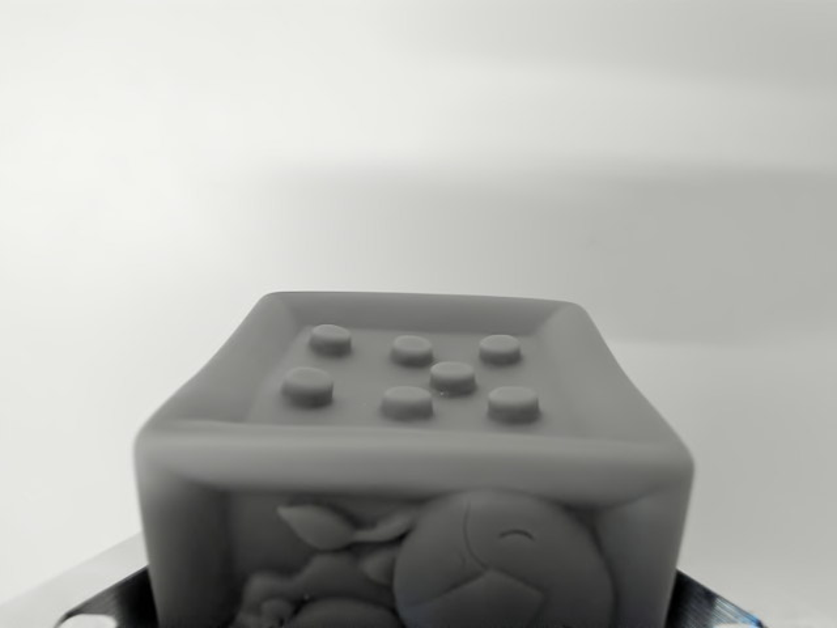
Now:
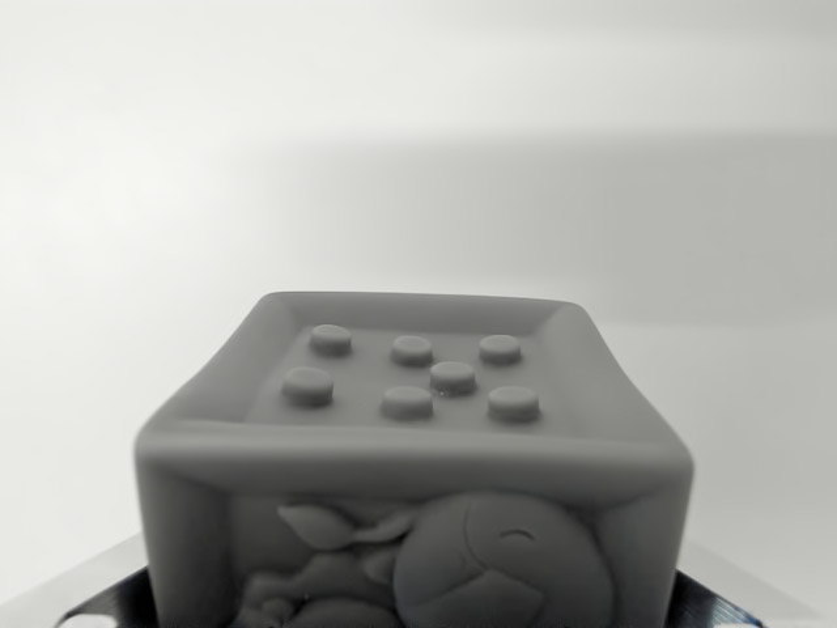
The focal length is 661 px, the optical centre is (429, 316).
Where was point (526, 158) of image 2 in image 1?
[684, 96]
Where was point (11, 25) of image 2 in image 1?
out of view
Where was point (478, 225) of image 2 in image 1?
[626, 160]
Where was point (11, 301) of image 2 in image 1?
[147, 201]
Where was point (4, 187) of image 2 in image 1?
[156, 82]
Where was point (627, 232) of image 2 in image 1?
[774, 179]
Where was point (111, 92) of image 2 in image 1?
out of view
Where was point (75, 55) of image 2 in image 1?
out of view
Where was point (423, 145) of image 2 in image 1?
[583, 74]
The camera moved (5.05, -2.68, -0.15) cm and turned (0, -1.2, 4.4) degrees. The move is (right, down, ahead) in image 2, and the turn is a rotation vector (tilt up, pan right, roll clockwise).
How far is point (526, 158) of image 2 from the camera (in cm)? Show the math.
Match in image 1: (684, 96)
Lens distortion: small
Corrected for the turn = (684, 96) rotated by (0, 1.2, -4.4) degrees = (682, 75)
Shift in x = 682 − 526 = 156 px
Pixels from centre = 682 − 429 = 253 px
Depth = (focal length × move right − pixels from centre × move ahead) ÷ shift = (661 × 5.05 − 253 × (-0.15)) ÷ 156 = (3338.05 − (-37.95)) ÷ 156 = 3376 ÷ 156 = 21.6 cm
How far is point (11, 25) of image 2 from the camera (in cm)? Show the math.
Match in image 1: out of view, so can't triangulate
Depth by eye ≈ 20.6 cm
